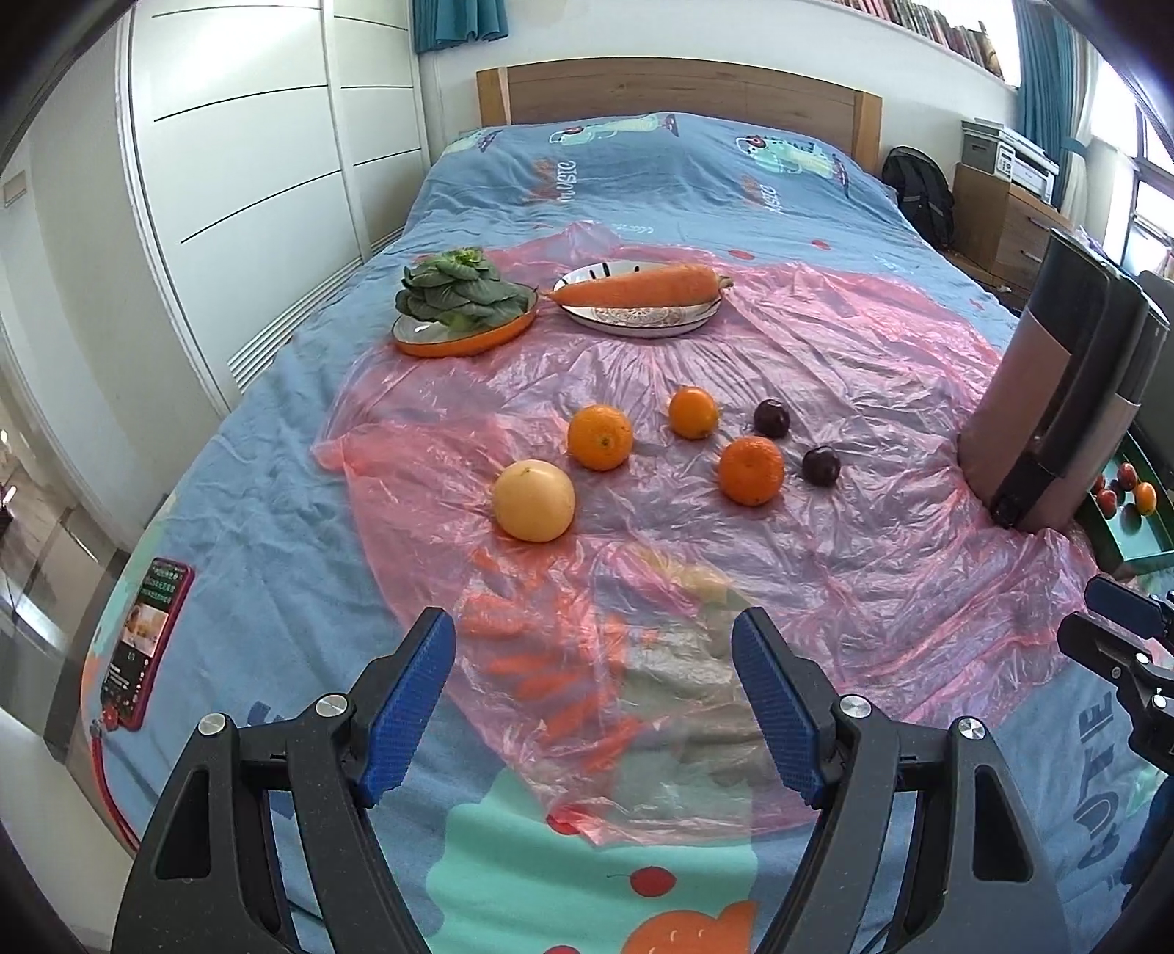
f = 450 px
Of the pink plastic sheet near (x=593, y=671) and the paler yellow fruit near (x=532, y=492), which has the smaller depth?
pink plastic sheet
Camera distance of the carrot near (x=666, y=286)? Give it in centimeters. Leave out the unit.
43.7
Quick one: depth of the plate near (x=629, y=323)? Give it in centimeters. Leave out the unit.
43.4
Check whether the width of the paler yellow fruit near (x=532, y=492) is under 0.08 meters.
Yes
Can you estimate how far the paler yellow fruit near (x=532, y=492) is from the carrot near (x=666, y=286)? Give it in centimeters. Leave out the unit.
30.5
